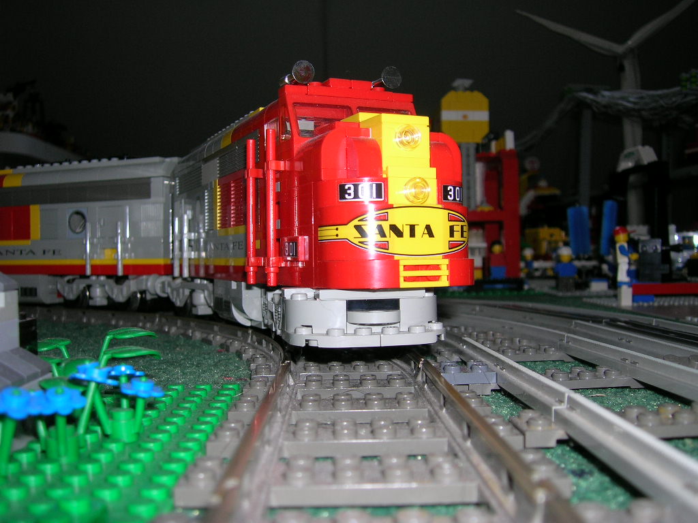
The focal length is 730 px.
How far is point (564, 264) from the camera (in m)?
0.683
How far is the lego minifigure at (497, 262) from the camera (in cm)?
78.5
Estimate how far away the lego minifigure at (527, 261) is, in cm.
88.5
